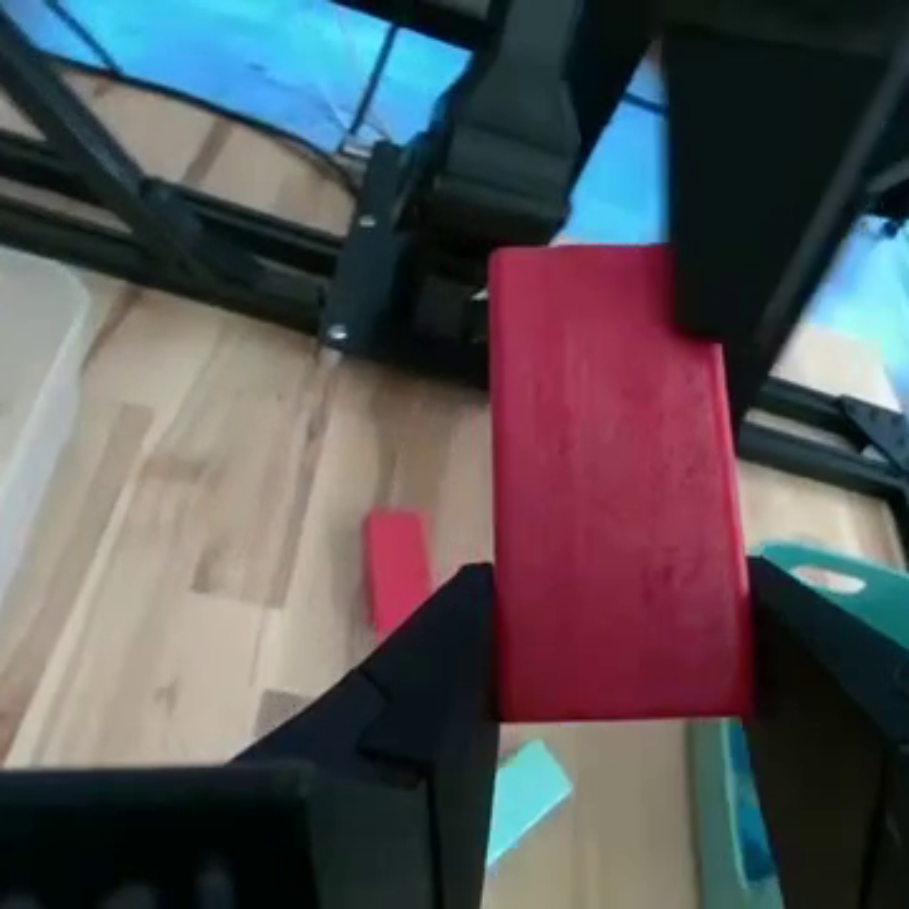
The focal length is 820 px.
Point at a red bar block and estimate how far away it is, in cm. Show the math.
Position in the image: (622, 481)
Opposite edges: (611, 246), (625, 718)
Size in the image = √((625 − 611)² + (718 − 246)²) = 472 px
Physical size ≈ 5.9 cm
Depth = focal length × physical size ÷ size in the image = 820 × 5.9 ÷ 472 = 10.2 cm
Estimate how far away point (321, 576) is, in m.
0.41
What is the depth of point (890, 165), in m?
0.14
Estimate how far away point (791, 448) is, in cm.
58.1
